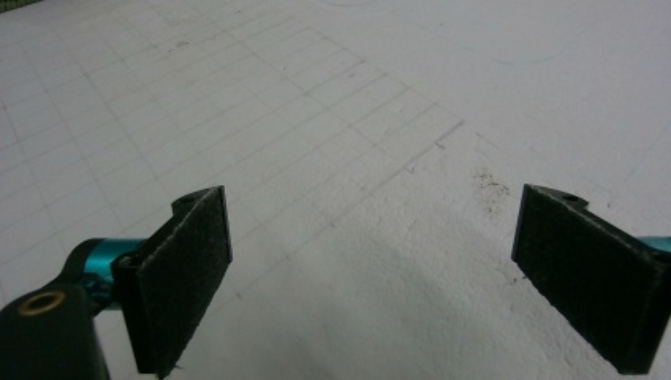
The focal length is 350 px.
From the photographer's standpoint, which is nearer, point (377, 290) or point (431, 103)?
point (377, 290)

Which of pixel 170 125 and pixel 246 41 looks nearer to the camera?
pixel 170 125

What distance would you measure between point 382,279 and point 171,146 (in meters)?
0.131

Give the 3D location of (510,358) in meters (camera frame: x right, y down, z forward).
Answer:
(0.060, 0.058, 0.117)

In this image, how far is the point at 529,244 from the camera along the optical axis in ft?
0.302

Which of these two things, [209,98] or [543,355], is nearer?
[543,355]

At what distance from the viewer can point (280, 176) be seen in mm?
169

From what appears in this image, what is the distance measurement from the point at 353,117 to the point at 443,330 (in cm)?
11.7

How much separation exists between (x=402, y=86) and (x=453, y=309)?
133 mm

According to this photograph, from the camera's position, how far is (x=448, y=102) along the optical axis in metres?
0.197

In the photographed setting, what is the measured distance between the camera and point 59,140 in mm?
191

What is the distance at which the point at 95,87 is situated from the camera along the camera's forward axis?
0.219 m

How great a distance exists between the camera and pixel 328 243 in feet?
0.479

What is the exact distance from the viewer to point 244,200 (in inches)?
6.35

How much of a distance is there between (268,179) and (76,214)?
0.091 metres

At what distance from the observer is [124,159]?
0.180 meters

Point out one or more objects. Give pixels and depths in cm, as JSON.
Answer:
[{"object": "white gridded mat", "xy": [317, 119], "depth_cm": 19.3}]

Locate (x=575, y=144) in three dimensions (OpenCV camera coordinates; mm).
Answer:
(123, -23, 175)
